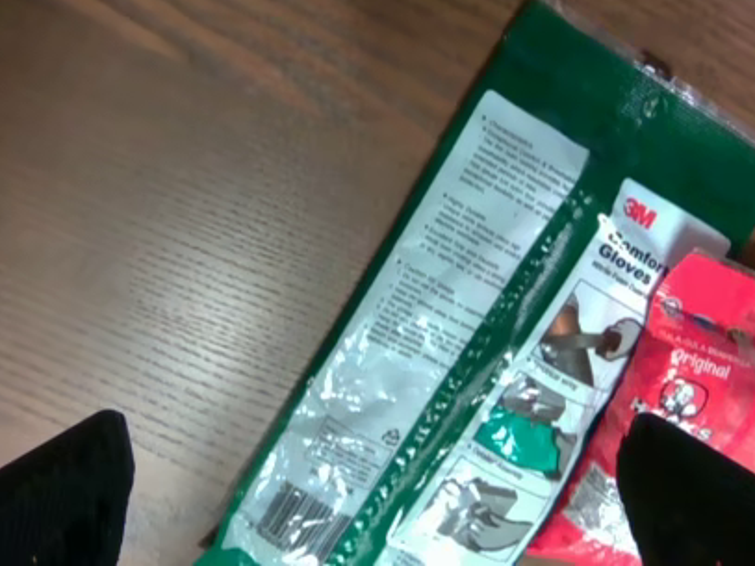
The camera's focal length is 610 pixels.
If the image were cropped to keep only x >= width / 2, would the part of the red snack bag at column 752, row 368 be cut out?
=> No.
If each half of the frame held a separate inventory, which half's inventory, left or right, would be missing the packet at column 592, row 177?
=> Left.
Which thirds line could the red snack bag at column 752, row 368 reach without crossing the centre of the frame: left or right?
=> Right.
